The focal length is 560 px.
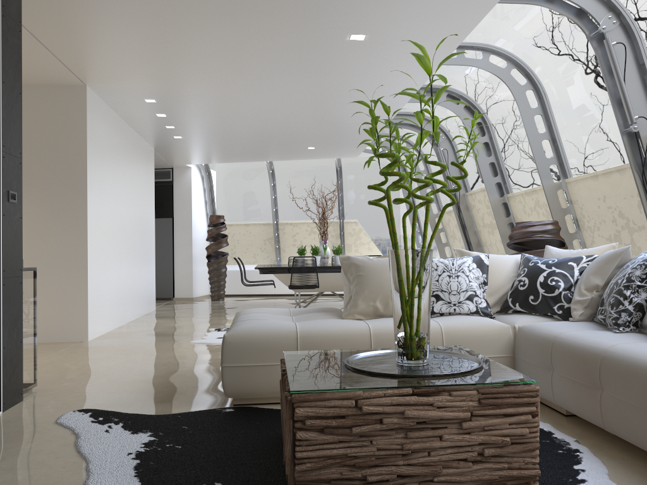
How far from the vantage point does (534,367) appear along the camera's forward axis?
3289 millimetres

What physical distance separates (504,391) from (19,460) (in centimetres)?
218

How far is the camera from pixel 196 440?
278 centimetres

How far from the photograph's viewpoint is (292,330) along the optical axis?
3.48m

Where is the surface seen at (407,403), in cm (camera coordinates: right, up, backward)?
(31, -60, -209)

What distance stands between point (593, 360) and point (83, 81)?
228 inches

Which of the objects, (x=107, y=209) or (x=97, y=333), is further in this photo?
(x=107, y=209)

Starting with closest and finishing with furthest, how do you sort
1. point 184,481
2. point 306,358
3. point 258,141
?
point 184,481, point 306,358, point 258,141

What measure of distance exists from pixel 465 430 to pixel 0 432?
2.44 meters

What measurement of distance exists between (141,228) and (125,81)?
331 cm

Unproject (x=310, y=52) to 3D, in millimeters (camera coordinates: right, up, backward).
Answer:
(-126, 1851, -5463)

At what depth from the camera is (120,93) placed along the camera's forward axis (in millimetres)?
6690

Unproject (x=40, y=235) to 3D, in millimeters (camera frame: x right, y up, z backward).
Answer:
(-3173, 74, -6274)

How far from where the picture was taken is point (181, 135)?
29.7 feet

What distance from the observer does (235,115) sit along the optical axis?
25.8 feet

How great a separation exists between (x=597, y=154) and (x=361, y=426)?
4776 millimetres

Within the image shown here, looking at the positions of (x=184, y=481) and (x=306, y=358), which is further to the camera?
(x=306, y=358)

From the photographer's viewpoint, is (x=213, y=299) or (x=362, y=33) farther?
(x=213, y=299)

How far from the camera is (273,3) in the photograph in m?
4.39

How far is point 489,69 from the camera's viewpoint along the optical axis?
631 cm

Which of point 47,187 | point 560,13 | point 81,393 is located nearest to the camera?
point 81,393

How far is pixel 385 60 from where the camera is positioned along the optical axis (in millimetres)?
5729

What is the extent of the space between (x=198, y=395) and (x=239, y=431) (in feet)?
2.99
